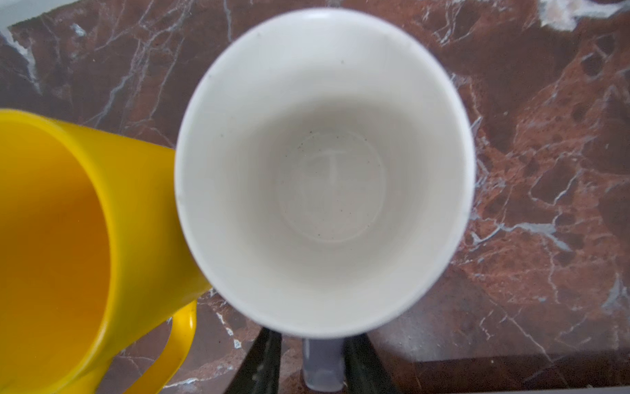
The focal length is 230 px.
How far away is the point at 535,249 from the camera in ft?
0.447

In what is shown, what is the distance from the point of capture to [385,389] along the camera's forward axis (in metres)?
0.059

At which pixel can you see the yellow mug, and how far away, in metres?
(55, 242), 0.099 metres

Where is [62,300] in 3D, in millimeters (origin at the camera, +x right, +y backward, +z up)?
(-105, -94, -40)

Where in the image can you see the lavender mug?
(323, 171)

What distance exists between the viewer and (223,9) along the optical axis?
0.161 m

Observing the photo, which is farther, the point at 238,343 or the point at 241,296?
the point at 238,343

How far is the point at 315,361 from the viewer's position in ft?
0.262

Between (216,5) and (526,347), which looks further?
(216,5)

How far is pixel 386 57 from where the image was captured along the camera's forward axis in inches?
2.62

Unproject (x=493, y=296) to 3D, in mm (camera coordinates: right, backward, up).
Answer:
(107, -139, -56)

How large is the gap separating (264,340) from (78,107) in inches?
8.89

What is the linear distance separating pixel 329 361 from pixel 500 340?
124 millimetres

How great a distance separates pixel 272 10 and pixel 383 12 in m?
0.074

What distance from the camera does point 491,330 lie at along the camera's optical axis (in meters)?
0.139

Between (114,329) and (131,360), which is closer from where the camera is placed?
(114,329)

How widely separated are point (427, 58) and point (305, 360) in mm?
95

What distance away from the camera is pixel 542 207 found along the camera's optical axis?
0.445 feet

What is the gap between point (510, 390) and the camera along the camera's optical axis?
0.452ft
